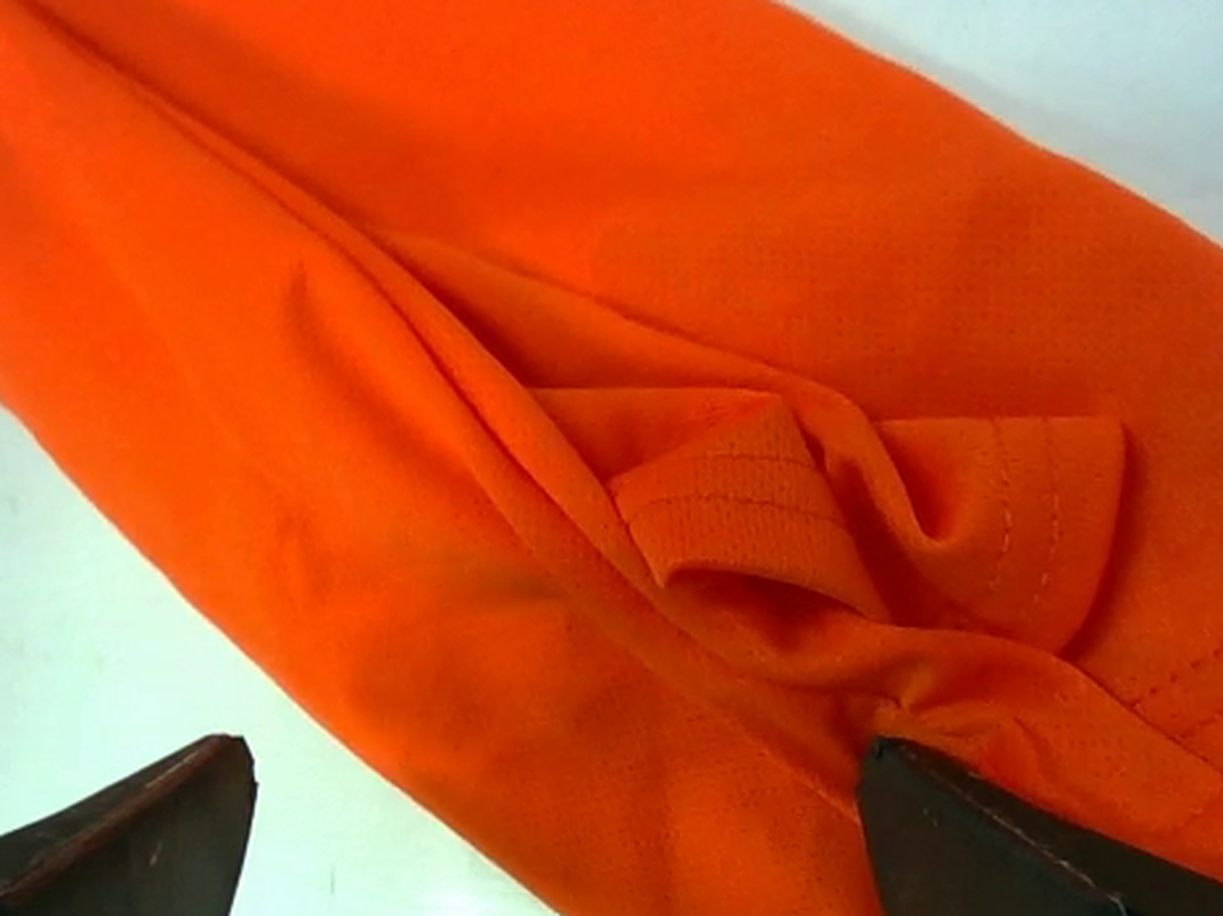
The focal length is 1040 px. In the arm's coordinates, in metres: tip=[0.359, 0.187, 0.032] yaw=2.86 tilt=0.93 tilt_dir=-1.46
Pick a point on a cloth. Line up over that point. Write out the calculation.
Cloth: at (644, 408)
Spot straight below the gripper: (561, 756)
Gap right in the picture ≈ 0.011 m
Gap up in the picture ≈ 0.051 m
Picture right, in the arm's axes = (cos(yaw), sin(yaw)) = (cos(2.86), sin(2.86)) = (-0.961, 0.278)
Picture up, in the arm's axes = (-sin(yaw), cos(yaw)) = (-0.278, -0.961)
Move = gap right × picture right + gap up × picture up = 0.011 × (-0.961, 0.278) + 0.051 × (-0.278, -0.961) = (-0.025, -0.046) m
Goal = tip + move = (0.359, 0.187) + (-0.025, -0.046) = (0.334, 0.141) m
Distance to move = √((-0.025)² + (-0.046)²) = 0.052 m
Lined up before moving (within 0.02 m)? 0.052 ≥ 0.02, so no
